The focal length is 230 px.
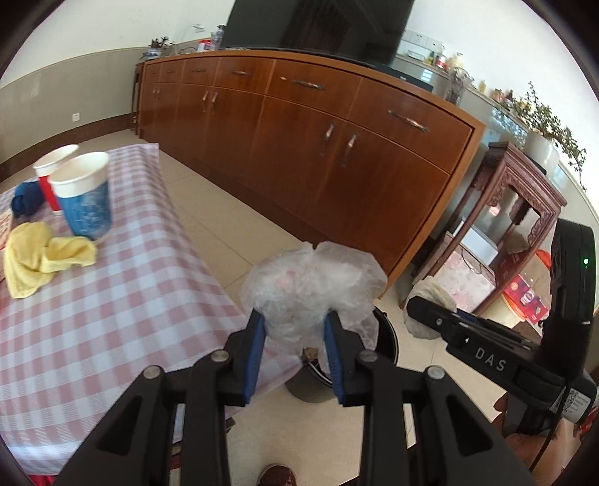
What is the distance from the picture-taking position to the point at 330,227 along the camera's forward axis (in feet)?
2.92

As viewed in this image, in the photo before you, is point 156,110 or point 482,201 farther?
point 156,110

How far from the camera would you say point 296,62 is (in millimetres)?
629

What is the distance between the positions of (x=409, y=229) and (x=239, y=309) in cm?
67.5

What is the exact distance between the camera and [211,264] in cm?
79.0

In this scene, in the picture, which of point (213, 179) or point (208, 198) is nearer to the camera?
point (208, 198)

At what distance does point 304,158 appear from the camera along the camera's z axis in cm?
81.4

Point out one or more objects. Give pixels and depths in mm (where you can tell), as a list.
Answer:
- yellow cloth [37, 258]
- crumpled clear plastic bag [313, 288]
- checked tablecloth [112, 299]: 146 mm

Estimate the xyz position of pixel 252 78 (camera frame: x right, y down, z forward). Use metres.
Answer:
(-0.172, -0.755, 0.756)

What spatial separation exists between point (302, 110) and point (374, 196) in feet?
1.35

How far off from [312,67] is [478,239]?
0.93 m

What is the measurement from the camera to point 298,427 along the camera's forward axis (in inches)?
18.18

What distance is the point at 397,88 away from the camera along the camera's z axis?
0.51 meters

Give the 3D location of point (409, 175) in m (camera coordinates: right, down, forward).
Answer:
(0.368, -0.248, 0.621)

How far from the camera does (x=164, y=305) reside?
159 millimetres

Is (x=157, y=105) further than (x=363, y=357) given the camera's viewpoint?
Yes

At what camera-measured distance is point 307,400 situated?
1.667 feet

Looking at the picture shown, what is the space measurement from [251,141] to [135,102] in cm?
185.3
